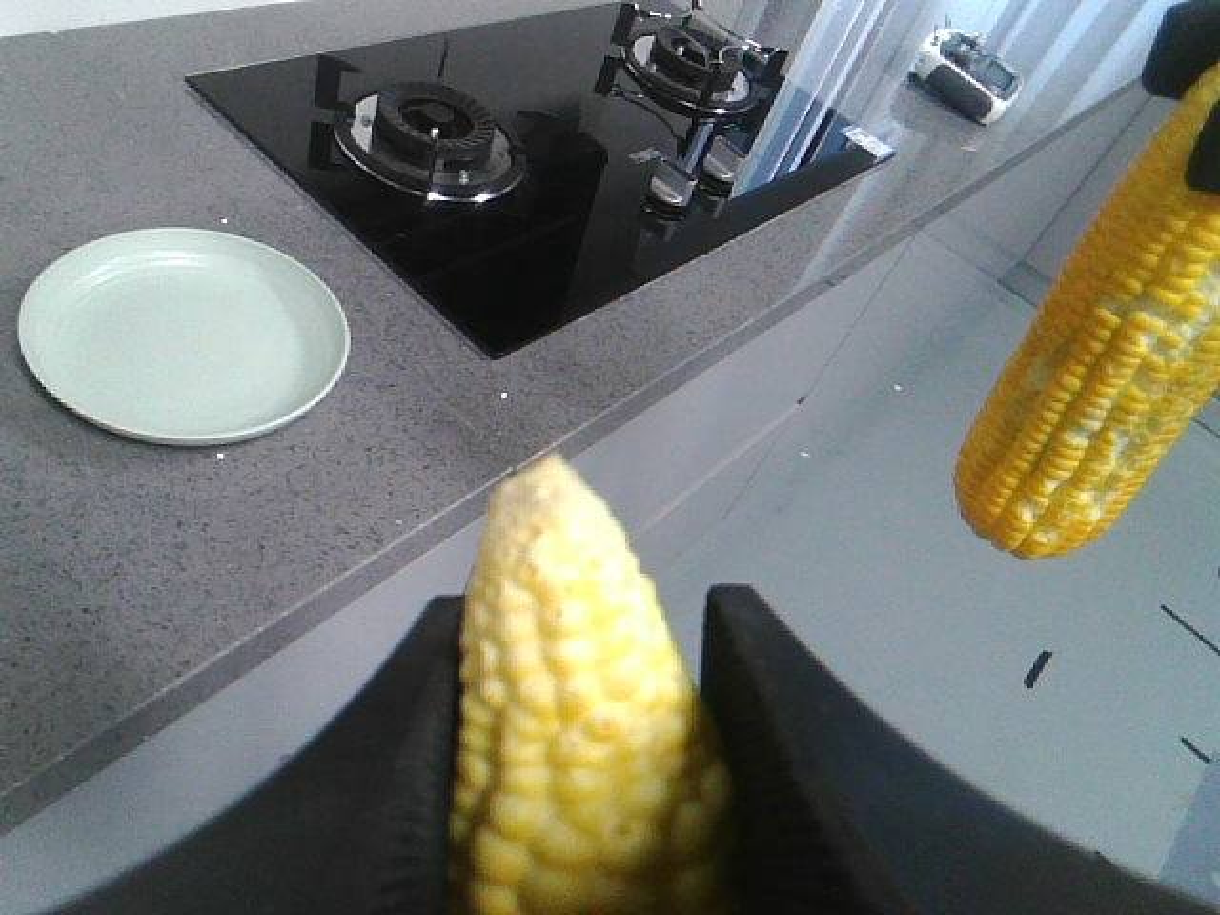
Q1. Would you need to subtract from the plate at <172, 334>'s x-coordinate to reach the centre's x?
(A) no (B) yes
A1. A

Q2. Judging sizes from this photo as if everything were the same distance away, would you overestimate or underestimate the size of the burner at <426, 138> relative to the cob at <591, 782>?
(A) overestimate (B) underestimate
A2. B

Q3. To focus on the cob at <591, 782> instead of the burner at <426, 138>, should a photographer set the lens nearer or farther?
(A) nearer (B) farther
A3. A

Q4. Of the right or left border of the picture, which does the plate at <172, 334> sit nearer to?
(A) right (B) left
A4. B

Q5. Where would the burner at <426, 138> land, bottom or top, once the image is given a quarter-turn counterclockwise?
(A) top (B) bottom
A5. B

